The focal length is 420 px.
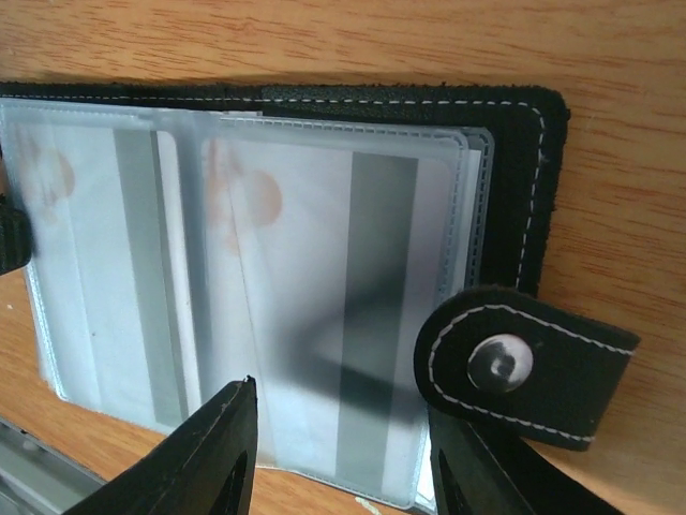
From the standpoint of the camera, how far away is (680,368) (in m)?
0.078

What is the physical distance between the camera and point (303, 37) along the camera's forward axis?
8.7 centimetres

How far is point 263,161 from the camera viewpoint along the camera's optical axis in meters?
0.091

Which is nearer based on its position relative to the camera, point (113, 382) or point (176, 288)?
point (176, 288)

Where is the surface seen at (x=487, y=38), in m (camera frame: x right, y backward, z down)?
(0.026, -0.074, -0.038)

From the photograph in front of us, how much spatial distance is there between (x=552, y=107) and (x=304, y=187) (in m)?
0.048

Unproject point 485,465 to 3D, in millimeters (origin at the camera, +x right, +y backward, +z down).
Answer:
(22, -64, 32)

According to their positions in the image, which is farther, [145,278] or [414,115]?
[145,278]

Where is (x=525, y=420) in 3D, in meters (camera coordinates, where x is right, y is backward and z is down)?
(0.028, -0.063, 0.025)

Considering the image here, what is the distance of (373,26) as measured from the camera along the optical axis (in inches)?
3.19

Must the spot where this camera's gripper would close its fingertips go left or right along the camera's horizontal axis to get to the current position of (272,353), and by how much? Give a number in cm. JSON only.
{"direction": "left", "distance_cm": 1.7}

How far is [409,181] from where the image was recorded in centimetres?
8.0

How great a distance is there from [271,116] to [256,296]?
0.041 metres

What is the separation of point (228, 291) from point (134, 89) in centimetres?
5.7

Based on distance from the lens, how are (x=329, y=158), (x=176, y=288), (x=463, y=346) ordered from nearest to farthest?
(x=463, y=346)
(x=329, y=158)
(x=176, y=288)

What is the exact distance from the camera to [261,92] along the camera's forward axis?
9.1 cm

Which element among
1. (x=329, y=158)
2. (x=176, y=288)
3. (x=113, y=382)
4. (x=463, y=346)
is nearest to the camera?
(x=463, y=346)

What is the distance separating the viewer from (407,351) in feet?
0.298

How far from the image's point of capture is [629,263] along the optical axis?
76 mm

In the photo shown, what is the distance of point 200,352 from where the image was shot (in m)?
0.113

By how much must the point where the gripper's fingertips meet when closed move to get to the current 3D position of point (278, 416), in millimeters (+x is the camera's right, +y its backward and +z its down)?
(-17, -16, 9)

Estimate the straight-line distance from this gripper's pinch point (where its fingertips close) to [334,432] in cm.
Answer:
1.6

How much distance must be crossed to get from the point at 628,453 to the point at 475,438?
43 millimetres

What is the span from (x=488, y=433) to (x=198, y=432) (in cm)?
4.7

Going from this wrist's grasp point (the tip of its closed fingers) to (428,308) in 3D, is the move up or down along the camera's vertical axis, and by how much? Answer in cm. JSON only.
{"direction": "up", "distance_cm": 2.3}

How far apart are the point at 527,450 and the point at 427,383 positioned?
0.057 feet

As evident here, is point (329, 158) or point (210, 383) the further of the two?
point (210, 383)
